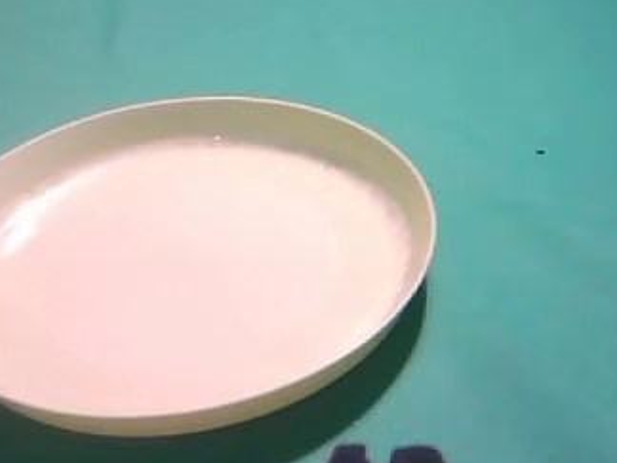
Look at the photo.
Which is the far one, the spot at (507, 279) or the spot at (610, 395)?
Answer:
The spot at (507, 279)
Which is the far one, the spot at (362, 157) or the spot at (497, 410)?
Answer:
The spot at (362, 157)
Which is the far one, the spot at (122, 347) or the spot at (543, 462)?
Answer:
The spot at (122, 347)
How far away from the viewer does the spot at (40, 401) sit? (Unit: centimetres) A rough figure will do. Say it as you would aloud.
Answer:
Thirty-one centimetres
